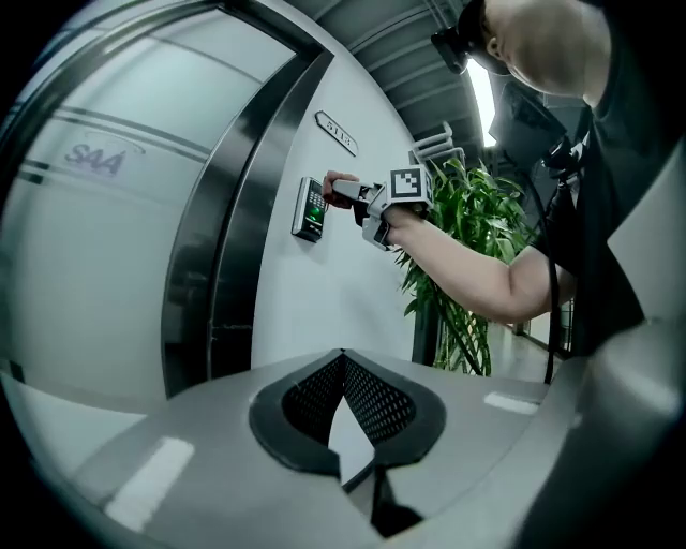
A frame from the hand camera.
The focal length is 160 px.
(1) Need depth of pixel <214, 243> from the camera. (in millimetres) A rough figure will do.
Solution: 286 mm
(2) How far back from pixel <438, 261> is pixel <394, 243> along the optical axis, in millimetres? A rough figure will do.
Solution: 55 mm
(3) Where along the depth axis is pixel <462, 313>, counting from the camera, in millimetres? A rough figure will do.
Solution: 621 mm
(4) How far apart are pixel <324, 133> and pixel <445, 178> in real space, point to point, in millimetres? A rough figure will do.
Solution: 534 mm
